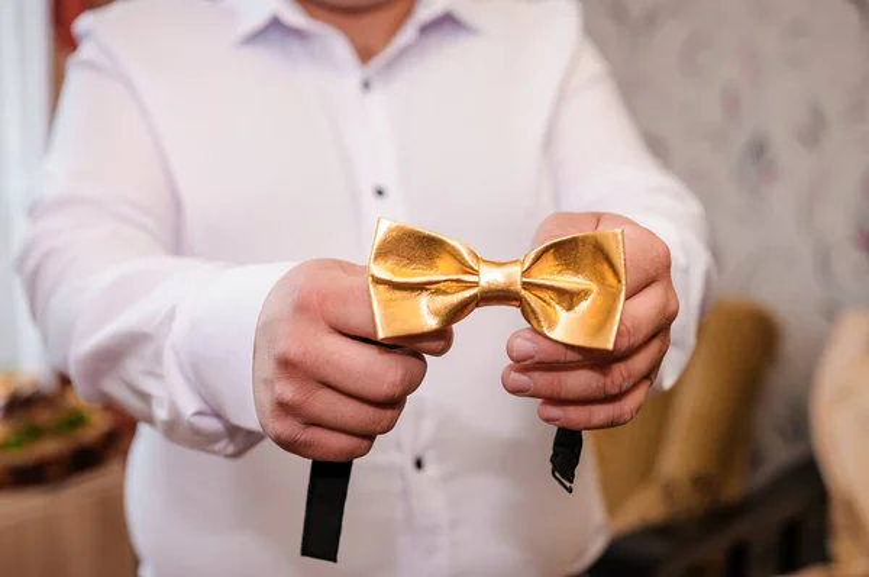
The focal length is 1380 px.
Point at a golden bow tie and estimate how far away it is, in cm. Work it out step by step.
Pixel: (469, 283)
Endpoints: (368, 277), (623, 292)
Size in the image = sqrt((623 - 368)^2 + (292 - 277)^2) = 255 px
Actual size: about 11.5 cm
Depth = focal length * actual size / size in the image = 1380 * 11.5 / 255 = 62.2 cm
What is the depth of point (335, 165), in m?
0.86
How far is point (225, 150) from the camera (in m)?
0.85
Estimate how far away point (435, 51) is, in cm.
91.7
